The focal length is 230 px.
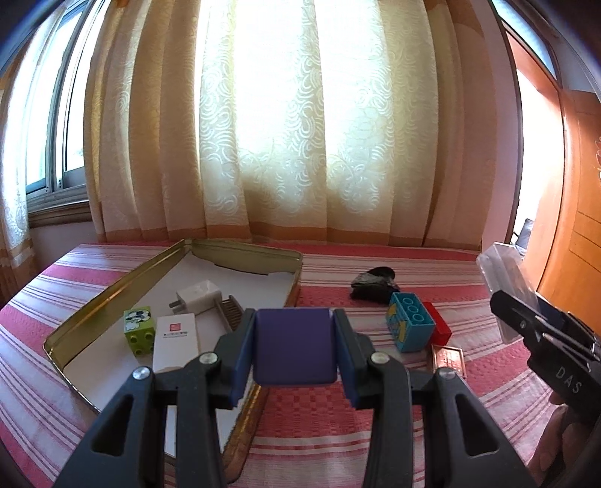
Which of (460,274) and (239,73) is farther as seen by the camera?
(460,274)

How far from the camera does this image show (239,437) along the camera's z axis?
0.317ft

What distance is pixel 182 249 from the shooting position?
13.33 inches

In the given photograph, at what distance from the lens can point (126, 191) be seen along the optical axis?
1.267 ft

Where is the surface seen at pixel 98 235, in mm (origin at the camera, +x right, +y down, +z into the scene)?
(-501, -55, 430)

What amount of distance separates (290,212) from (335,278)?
6.78 inches

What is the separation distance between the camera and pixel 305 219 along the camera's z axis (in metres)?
0.466

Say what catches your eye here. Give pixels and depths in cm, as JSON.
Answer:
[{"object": "white charger plug", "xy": [197, 297], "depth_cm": 24.6}, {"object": "copper tin", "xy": [449, 359], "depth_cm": 17.9}, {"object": "gold tin tray", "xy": [113, 289], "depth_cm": 20.1}, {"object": "white box", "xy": [177, 342], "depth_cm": 17.1}, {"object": "brown comb", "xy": [231, 312], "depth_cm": 23.8}, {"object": "red brick", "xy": [440, 327], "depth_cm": 20.8}]

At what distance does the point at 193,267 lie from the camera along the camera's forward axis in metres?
0.333

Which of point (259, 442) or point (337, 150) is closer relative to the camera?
point (259, 442)

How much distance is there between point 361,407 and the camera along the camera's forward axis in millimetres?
65

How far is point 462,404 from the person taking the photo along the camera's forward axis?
4.8 cm

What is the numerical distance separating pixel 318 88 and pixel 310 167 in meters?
0.158

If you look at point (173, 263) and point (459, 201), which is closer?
point (173, 263)

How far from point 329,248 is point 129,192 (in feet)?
1.494

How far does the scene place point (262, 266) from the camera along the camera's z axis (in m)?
0.343

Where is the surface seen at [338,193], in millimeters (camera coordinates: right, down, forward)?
(93, -133, 465)

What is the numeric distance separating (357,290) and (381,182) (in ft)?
0.843
